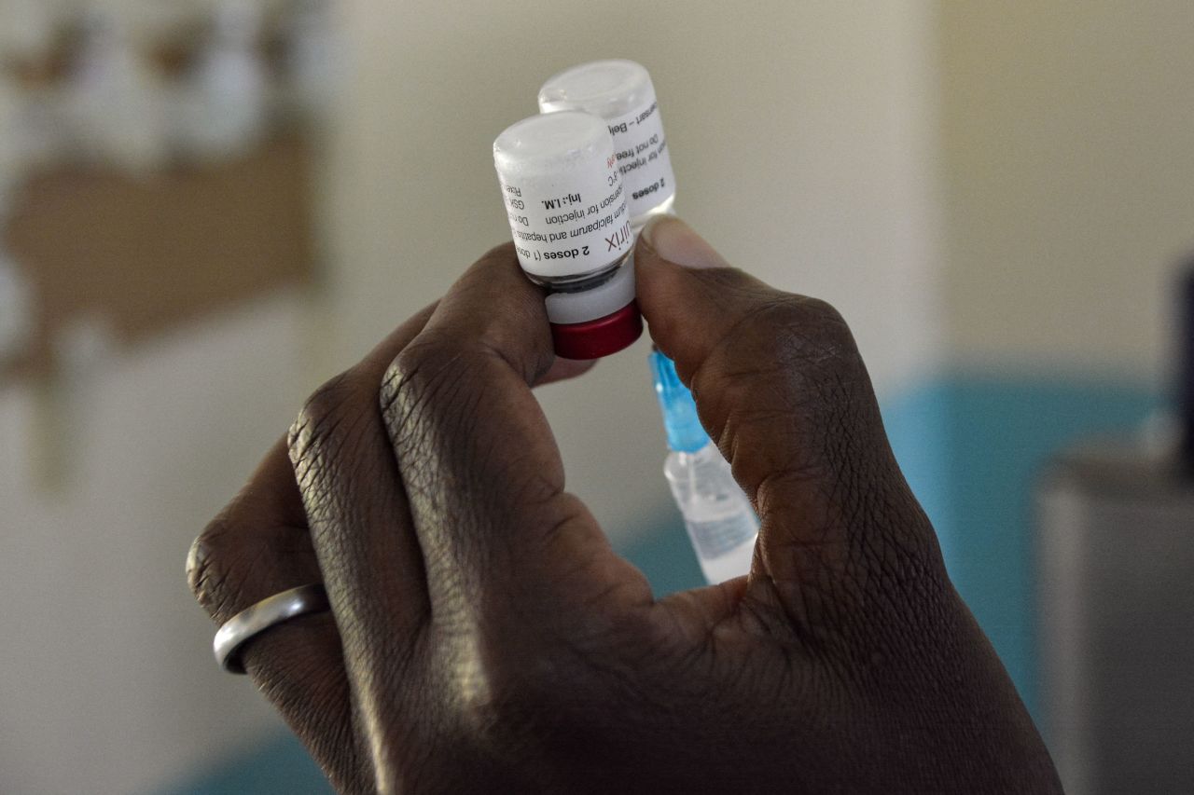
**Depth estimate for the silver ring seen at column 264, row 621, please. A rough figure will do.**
approx. 276mm

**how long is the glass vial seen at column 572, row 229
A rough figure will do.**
approx. 36mm

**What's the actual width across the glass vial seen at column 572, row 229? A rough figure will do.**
approx. 17mm

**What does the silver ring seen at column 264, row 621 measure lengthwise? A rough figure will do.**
approx. 18mm

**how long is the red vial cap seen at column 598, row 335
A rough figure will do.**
approx. 14mm

